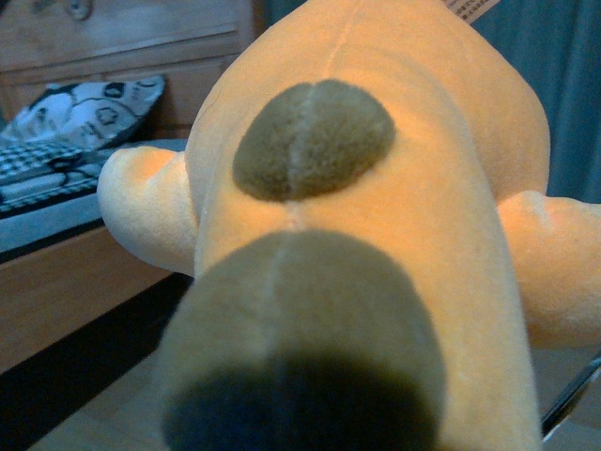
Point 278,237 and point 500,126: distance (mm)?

75

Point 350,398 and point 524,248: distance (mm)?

67

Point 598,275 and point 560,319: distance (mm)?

14

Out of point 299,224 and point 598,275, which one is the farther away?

point 598,275

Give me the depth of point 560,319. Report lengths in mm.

93

